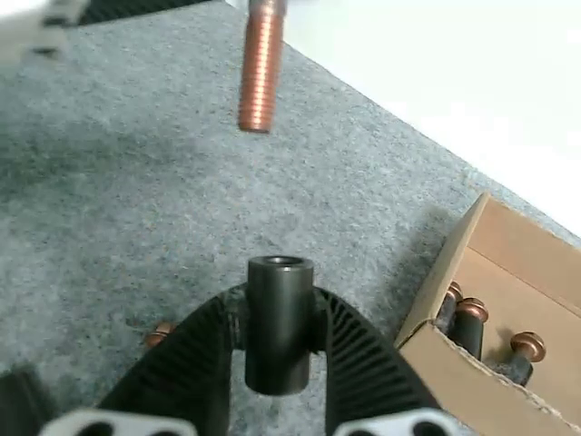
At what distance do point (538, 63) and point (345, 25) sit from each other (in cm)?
21.1

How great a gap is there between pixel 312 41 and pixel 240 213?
12.67 inches

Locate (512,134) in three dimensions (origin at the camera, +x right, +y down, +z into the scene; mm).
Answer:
(213, -85, 415)

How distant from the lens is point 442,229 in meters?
0.347

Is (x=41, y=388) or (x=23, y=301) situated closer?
(x=41, y=388)

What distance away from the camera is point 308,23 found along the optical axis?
0.505 metres

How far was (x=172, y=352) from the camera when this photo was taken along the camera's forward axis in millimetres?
88

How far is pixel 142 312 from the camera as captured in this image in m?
0.207

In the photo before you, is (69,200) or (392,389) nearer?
(392,389)

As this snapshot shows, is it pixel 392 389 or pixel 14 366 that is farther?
pixel 14 366

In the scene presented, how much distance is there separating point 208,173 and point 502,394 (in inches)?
8.89

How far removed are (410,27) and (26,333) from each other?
1.406ft

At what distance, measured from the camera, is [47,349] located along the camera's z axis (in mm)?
182

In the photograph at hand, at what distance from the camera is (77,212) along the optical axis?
0.239 meters

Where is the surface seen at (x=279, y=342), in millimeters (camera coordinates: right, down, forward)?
(-6, 31, 103)

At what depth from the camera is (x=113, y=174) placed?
0.878ft

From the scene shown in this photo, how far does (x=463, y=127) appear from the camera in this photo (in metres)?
0.442
